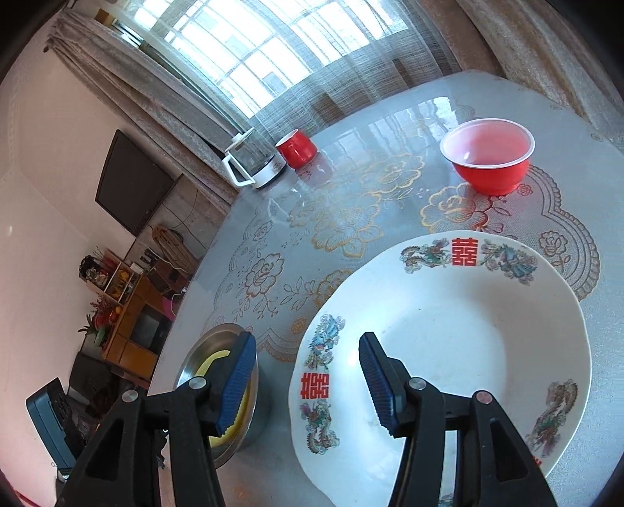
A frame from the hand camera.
How far from the camera would you say the white patterned plate at (448, 351) is? Report lengths in cm. Answer in JSON. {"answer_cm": 14.1}
Give me the direct distance from the small red bowl at (487, 156) to the steel basin at (190, 366). Report lengths in cm. Answer in JSON. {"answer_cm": 47.6}
The steel basin at (190, 366) or the small red bowl at (487, 156), farther from camera? Answer in JSON. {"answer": "steel basin"}
Out of pixel (312, 408) and pixel (229, 284), which is closer in? Answer in JSON. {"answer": "pixel (312, 408)"}
What depth does the camera see pixel (369, 83) at? Report lengths in cm. Answer in JSON. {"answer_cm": 71.5}
